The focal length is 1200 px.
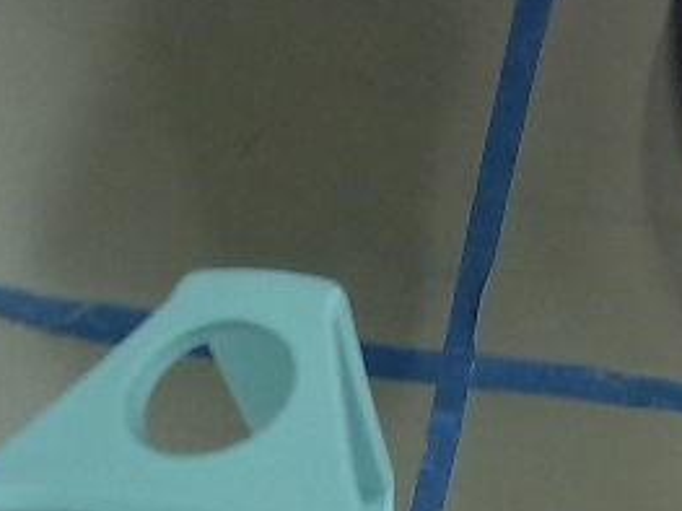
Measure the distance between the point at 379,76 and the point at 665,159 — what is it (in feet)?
0.288

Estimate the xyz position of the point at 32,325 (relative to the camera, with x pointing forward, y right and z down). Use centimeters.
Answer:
(31.8, -8.1, 1.9)

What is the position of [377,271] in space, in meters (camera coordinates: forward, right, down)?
(0.336, 0.010, 0.004)

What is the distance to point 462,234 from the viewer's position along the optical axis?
34.0cm

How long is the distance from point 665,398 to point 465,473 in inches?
2.62

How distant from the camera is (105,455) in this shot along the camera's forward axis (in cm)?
20.3

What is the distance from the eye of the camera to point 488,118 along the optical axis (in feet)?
1.099

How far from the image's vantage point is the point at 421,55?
1.075 feet

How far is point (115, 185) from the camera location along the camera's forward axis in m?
0.317

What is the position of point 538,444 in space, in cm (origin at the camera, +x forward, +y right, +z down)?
(35.7, 5.9, 5.7)

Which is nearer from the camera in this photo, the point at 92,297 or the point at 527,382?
the point at 92,297

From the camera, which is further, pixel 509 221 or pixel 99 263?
pixel 509 221

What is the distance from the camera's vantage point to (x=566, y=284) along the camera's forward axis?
349 millimetres

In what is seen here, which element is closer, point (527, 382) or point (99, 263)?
point (99, 263)

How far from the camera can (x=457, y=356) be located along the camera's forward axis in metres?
0.346

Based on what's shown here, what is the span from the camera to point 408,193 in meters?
0.334

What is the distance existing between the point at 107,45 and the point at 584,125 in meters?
0.131

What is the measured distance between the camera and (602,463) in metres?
0.363

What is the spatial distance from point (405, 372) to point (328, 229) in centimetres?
4.8

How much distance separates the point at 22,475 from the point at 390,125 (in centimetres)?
18.9

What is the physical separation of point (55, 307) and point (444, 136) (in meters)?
0.114
